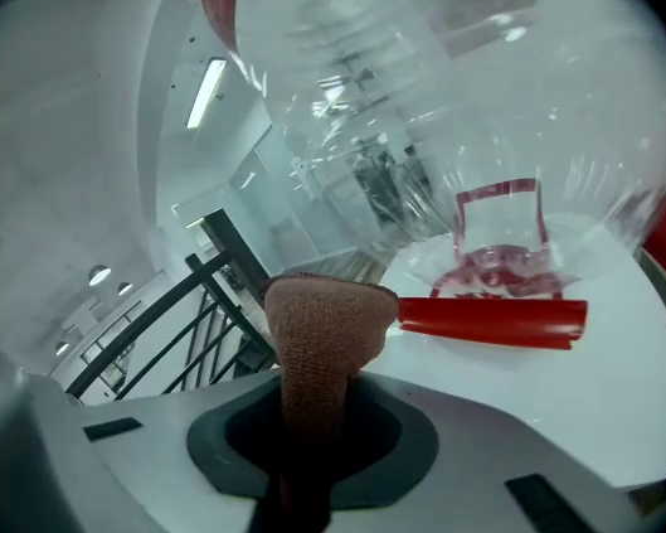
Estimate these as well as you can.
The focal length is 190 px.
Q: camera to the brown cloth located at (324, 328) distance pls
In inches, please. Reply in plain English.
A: In this image, the depth of the brown cloth located at (324, 328) is roughly 3.2 inches.
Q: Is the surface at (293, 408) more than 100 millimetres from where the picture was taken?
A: No.
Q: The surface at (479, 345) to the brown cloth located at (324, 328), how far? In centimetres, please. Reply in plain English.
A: Measured in 3D, the distance from the surface at (479, 345) to the brown cloth located at (324, 328) is 11.9 centimetres.
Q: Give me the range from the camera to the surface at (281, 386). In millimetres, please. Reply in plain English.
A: Relative to the camera, the surface at (281, 386) sits at a depth of 76 millimetres.
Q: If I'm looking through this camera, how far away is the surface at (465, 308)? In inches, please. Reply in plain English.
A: Relative to the camera, the surface at (465, 308) sits at a depth of 4.2 inches.
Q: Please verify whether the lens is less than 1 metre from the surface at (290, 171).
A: No.
